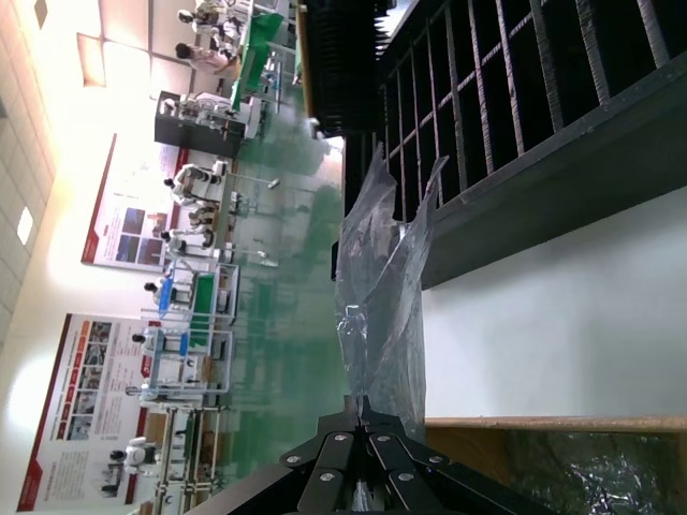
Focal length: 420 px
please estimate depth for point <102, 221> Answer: 7402 millimeters
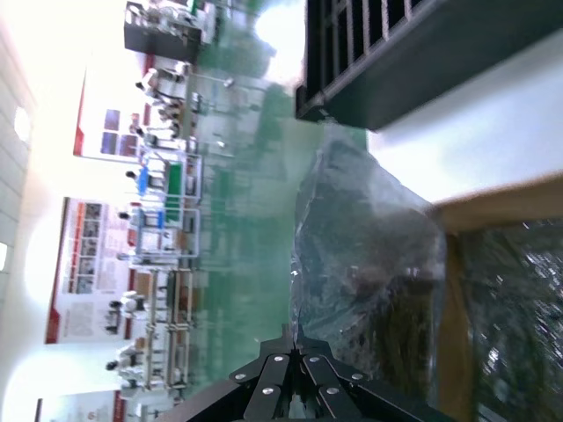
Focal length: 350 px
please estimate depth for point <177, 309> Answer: 6062 millimeters
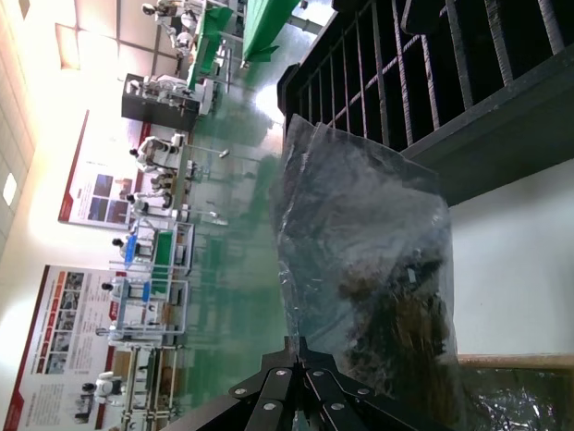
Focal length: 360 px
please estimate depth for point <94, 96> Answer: 8022 millimeters
